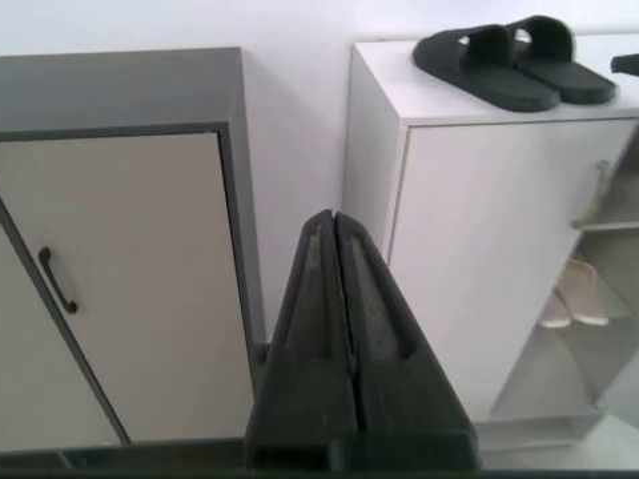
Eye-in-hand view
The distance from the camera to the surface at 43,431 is 75.9 cm.
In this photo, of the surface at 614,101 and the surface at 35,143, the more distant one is the surface at 614,101.
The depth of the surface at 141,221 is 51.3 cm.
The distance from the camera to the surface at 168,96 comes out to 50.5 cm.
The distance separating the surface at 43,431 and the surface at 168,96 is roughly 66.8 cm.
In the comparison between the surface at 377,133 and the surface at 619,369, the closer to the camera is the surface at 377,133.
